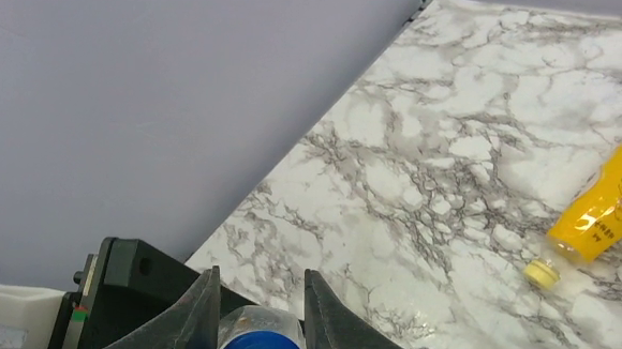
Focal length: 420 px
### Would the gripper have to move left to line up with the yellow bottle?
no

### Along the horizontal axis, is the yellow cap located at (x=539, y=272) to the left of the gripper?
no

